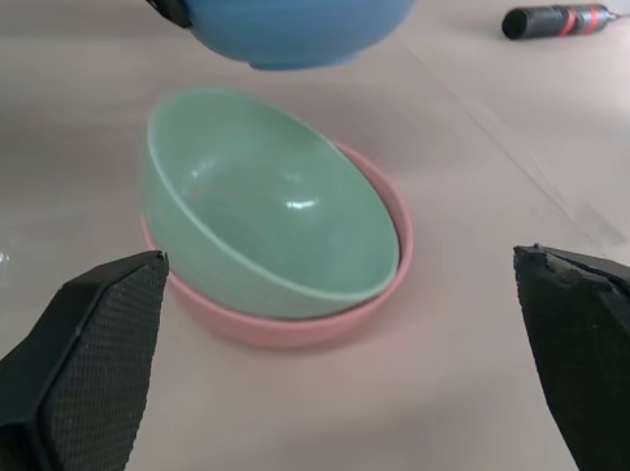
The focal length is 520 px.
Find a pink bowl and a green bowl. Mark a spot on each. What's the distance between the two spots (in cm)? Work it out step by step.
Pink bowl: at (243, 328), depth ≈ 22.3 cm
Green bowl: at (266, 219), depth ≈ 28.7 cm
Gap in the image plane ≈ 4.6 cm
Depth gap = 28.7 - 22.3 = 6.4 cm
Total distance = √(gap in the image plane² + depth gap²) = √(4.6² + 6.4²) = 7.9 cm
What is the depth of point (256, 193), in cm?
28.8
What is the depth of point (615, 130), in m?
0.46
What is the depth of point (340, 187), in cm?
27.7
